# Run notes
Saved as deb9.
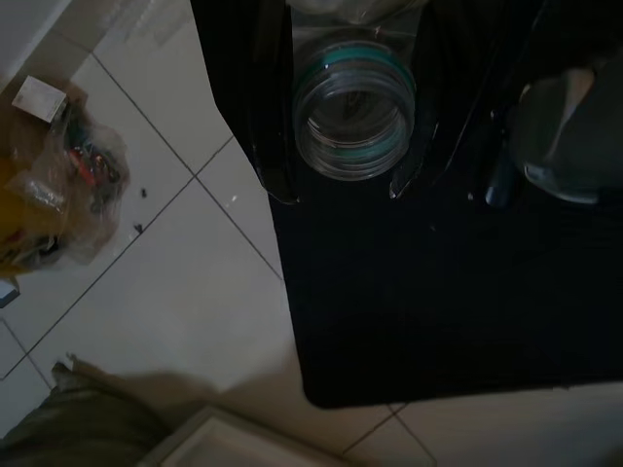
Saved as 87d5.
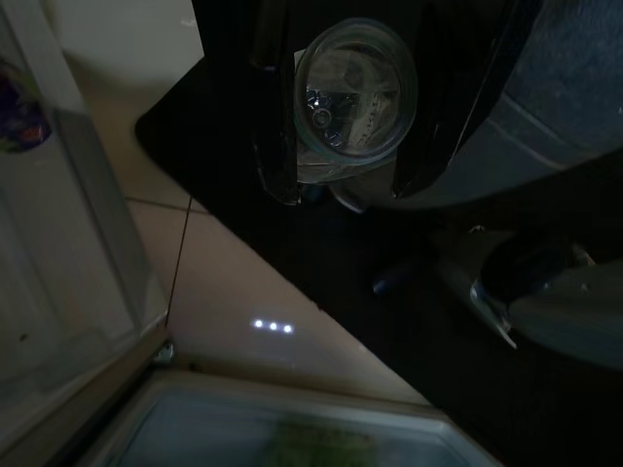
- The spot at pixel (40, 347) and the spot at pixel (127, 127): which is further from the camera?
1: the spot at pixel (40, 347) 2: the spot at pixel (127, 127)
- 2
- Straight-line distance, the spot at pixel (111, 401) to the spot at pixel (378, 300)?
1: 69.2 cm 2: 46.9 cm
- 2
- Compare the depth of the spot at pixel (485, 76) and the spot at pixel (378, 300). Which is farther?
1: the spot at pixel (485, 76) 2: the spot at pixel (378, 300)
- 2
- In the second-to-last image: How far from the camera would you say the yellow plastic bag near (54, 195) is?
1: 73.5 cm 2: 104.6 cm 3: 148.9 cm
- 1
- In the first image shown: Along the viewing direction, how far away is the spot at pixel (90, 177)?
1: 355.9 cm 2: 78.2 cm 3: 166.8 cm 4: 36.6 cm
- 2
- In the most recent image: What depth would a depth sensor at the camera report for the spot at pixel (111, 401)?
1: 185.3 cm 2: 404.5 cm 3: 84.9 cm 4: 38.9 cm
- 4
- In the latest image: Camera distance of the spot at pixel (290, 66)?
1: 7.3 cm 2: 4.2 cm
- 1
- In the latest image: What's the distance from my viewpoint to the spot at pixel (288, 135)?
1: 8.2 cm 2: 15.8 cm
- 1
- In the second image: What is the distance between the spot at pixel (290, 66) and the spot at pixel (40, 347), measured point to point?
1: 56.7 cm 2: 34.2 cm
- 2
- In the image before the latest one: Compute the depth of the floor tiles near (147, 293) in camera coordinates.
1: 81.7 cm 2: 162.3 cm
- 1
